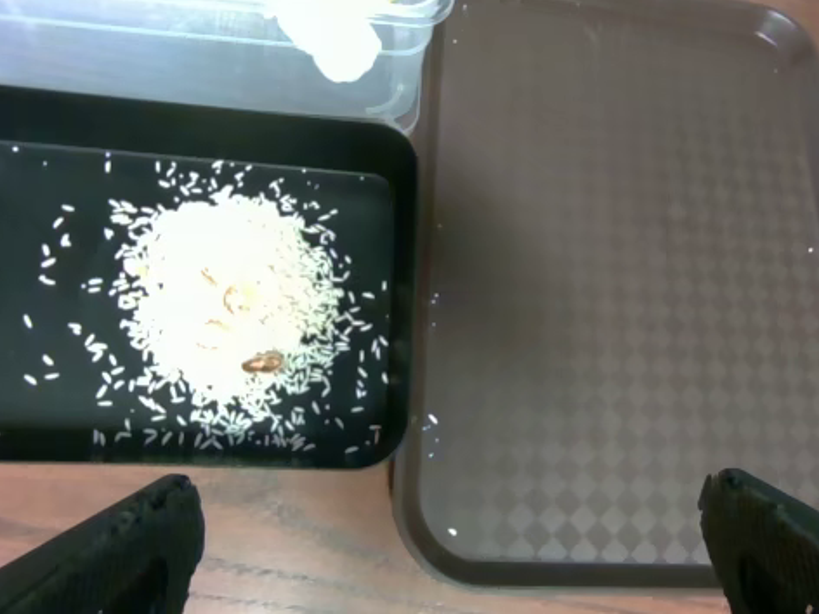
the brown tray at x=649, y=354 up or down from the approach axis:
Down.
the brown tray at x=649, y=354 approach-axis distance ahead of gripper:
8.8 inches.
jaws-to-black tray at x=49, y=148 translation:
9.0 inches to the left, then 0.4 inches up, then 10.1 inches forward.
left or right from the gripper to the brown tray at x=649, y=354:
Right.
